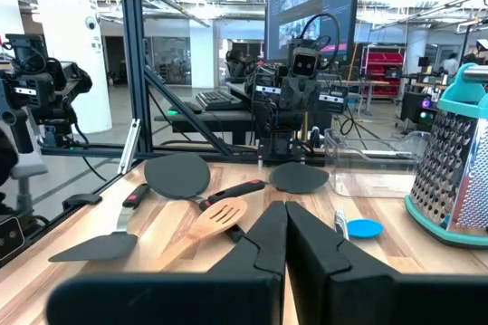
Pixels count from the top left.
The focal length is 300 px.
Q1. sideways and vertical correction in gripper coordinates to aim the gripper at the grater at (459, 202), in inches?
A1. It's 10.8 inches right and 5.6 inches down in the gripper's frame.

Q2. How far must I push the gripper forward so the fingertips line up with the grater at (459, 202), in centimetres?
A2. Something like 27.4 centimetres.

